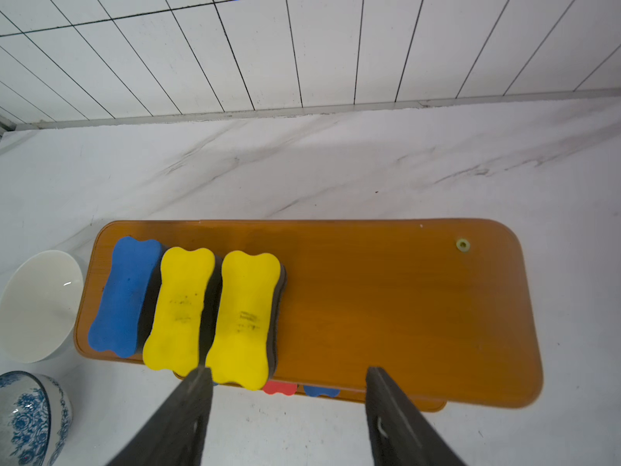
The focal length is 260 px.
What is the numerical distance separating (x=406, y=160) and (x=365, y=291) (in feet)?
0.779

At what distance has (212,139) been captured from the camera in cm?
39.4

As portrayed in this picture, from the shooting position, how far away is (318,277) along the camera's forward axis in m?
0.172

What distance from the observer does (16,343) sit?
27.1 centimetres

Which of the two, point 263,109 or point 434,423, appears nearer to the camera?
point 434,423

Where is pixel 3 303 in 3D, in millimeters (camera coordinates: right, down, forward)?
(-372, 79, 281)

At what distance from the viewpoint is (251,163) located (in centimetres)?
37.4

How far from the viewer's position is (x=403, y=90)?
0.379 metres

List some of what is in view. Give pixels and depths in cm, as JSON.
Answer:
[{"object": "blue eraser", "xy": [124, 294], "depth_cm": 16.3}]

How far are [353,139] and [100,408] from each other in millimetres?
455

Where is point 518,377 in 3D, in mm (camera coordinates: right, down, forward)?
(109, 71, 148)

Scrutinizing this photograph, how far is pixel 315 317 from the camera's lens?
0.543ft

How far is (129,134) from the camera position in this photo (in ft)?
1.359

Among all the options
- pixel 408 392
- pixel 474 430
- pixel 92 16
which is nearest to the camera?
pixel 408 392

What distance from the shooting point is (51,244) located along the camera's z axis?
14.52 inches

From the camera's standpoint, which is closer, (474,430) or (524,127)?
(474,430)

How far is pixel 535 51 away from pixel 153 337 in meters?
0.462

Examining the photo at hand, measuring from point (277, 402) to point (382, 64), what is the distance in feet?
1.322
